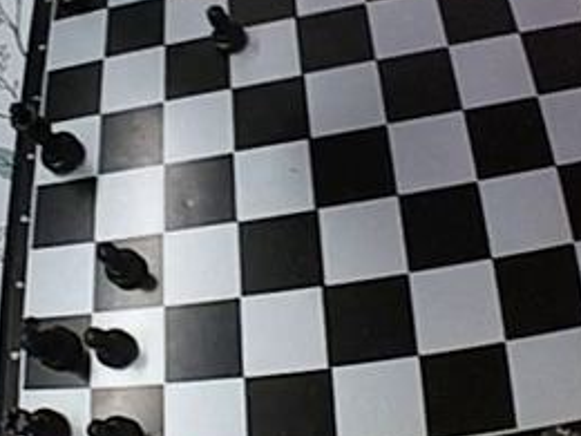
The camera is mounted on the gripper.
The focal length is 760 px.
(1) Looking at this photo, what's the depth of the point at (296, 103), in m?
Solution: about 0.320 metres
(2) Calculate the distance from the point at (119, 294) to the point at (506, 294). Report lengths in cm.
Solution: about 15.1 centimetres
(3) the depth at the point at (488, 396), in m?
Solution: about 0.260 metres
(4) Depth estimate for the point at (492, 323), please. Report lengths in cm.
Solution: about 26.9 centimetres
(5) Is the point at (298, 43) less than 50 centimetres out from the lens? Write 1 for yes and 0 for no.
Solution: 1
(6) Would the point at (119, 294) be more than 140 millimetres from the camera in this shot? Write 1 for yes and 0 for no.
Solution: 1
